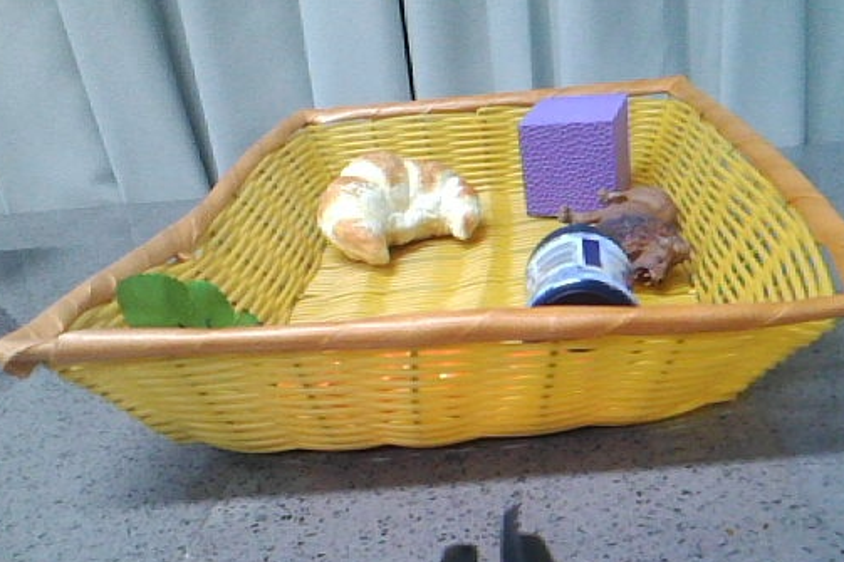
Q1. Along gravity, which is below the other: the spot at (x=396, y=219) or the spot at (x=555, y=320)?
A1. spot at (x=396, y=219)

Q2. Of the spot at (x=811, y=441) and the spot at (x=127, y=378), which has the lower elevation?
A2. spot at (x=811, y=441)

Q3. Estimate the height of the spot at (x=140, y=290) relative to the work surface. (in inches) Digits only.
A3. 2.9

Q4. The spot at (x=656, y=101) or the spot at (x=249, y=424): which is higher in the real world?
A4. spot at (x=656, y=101)

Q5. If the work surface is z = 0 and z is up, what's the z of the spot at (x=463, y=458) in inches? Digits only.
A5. 0.0

